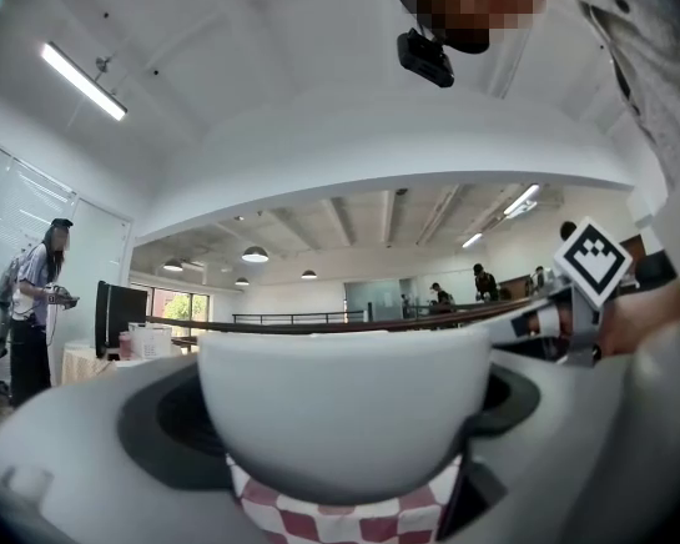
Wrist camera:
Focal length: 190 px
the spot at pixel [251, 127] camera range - 1.9 metres
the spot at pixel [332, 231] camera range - 5.9 metres
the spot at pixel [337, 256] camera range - 6.4 metres
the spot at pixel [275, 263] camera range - 6.6 metres
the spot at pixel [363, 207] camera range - 4.8 metres
